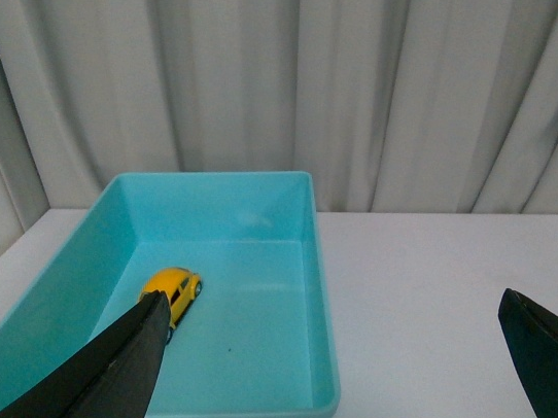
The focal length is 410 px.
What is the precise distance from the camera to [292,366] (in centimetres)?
38.0

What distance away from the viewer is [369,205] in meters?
0.554

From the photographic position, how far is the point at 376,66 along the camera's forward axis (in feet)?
1.470

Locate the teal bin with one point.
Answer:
(317, 294)

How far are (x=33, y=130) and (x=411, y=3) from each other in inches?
18.09

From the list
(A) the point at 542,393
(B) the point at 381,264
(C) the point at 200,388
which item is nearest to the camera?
(A) the point at 542,393

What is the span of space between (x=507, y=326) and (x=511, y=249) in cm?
51.4

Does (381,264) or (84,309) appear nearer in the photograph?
(84,309)

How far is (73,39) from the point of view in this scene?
1.464 ft

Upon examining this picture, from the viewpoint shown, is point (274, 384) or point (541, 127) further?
point (541, 127)

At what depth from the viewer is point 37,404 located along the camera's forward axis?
6.6 centimetres

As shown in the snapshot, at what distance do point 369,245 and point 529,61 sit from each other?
287 millimetres

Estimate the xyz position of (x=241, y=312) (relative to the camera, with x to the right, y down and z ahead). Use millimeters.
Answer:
(-40, 110, 438)

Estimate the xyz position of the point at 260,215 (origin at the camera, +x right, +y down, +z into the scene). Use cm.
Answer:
(-2.2, 0.8, 51.6)

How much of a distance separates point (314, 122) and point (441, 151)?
6.28 inches

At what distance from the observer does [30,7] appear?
432 mm

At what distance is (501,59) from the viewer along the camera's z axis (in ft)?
1.421

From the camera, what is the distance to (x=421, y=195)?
533 mm
